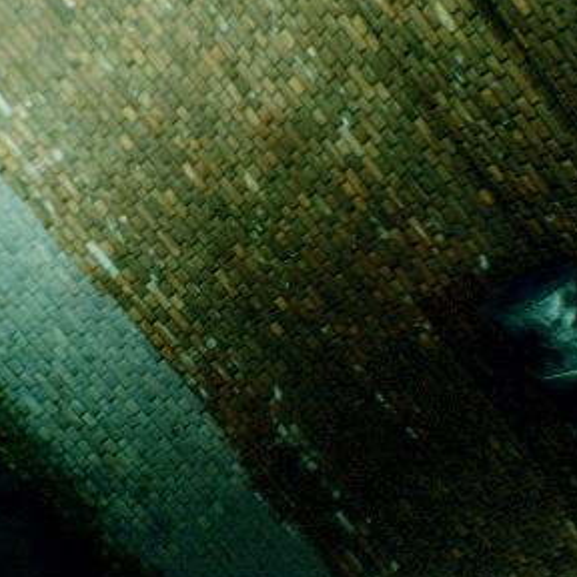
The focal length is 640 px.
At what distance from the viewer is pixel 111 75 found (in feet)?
18.4

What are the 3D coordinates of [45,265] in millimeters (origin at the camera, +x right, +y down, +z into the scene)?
(-2189, -202, 5493)

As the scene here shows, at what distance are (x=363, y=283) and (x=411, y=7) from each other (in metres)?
2.38

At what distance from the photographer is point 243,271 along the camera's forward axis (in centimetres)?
593

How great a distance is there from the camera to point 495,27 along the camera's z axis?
3.96m

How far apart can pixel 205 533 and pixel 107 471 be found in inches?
42.7

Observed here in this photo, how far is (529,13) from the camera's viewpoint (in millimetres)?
3764

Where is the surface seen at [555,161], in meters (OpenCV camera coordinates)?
(1.60, -0.77, 4.24)

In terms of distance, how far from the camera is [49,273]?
5.50 m

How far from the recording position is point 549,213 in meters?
4.57

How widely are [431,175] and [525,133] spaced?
1.02m

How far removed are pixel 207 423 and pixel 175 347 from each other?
769 mm

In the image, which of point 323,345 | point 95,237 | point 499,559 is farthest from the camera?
point 499,559

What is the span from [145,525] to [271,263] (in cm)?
265

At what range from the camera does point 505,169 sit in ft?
15.1

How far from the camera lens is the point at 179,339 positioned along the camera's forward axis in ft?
19.1

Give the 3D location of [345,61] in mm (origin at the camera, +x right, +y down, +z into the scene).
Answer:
(396, -1718, 5052)

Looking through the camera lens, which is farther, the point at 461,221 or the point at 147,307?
the point at 147,307

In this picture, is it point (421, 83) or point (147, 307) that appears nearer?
point (421, 83)

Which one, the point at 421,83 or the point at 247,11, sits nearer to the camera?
the point at 421,83

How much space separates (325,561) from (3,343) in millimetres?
3641

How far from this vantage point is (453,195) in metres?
5.21

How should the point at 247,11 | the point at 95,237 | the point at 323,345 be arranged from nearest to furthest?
the point at 247,11
the point at 95,237
the point at 323,345
